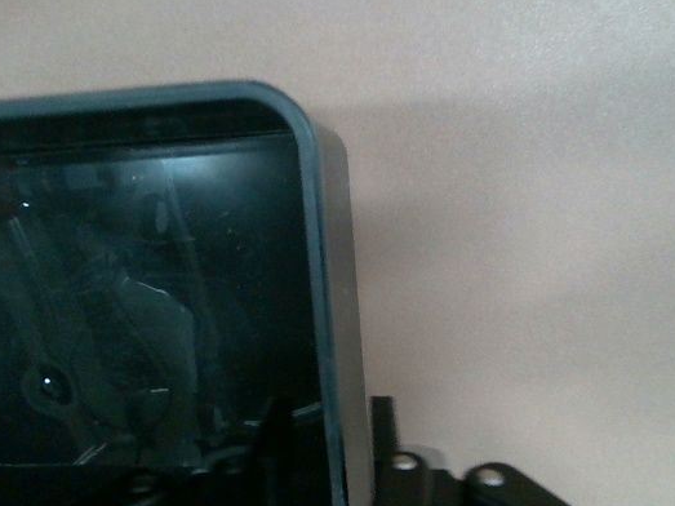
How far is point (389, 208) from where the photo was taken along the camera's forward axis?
0.20 m

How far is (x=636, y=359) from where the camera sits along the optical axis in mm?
200

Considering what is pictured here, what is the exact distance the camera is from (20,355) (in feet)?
0.78

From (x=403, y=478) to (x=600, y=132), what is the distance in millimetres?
146

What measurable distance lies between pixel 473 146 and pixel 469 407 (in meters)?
0.11

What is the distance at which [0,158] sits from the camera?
0.21 meters

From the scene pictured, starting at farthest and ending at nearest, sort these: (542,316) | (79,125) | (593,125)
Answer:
(542,316) → (593,125) → (79,125)

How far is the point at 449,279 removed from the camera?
8.07 inches

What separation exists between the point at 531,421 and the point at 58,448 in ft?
0.72

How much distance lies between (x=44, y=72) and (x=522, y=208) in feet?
0.67

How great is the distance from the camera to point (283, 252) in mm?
203

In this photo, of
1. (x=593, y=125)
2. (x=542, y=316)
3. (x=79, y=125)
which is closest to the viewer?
(x=79, y=125)

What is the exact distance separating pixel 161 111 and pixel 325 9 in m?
0.10

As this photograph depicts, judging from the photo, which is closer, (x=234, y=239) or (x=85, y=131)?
(x=85, y=131)

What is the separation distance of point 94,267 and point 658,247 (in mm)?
232

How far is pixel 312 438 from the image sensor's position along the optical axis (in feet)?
0.69

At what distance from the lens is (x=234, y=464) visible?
119mm

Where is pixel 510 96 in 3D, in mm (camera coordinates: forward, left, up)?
(184, -65, 59)

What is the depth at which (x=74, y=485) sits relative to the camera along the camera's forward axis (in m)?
0.24

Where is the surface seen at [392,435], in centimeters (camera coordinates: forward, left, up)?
(13.4, -1.5, -4.9)

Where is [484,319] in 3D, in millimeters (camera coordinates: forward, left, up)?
(207, -62, -28)

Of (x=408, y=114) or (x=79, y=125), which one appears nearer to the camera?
(x=79, y=125)
